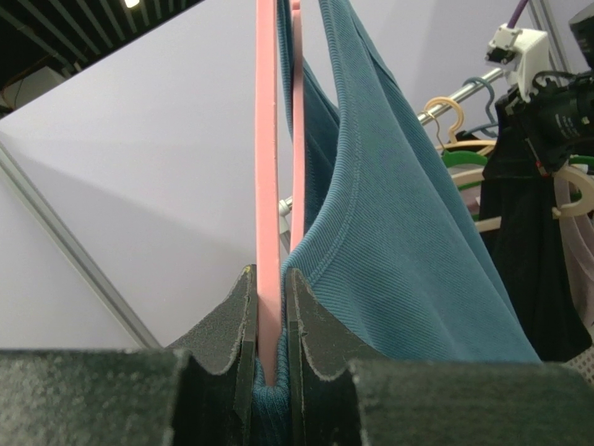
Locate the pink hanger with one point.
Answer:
(267, 139)

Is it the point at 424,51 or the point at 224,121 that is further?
the point at 424,51

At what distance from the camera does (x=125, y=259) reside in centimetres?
84.5

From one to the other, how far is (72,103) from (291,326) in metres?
0.861

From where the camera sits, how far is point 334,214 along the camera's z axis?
6.45 inches

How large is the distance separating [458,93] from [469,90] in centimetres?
1.8

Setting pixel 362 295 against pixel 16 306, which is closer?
pixel 362 295

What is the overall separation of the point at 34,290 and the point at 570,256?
893mm

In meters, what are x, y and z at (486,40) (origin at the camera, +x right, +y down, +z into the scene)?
(0.450, -0.434, 0.978)

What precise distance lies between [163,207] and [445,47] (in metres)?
0.744

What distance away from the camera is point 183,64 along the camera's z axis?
821mm

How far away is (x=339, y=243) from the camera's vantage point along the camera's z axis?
165 mm

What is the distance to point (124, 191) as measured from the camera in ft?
2.711

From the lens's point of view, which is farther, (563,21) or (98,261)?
(563,21)

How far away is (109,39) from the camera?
4019mm

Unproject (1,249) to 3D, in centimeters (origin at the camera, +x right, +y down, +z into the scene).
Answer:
(-50.6, 4.6, 65.5)

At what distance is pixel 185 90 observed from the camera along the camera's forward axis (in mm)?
830

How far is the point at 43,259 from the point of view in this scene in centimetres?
74.1
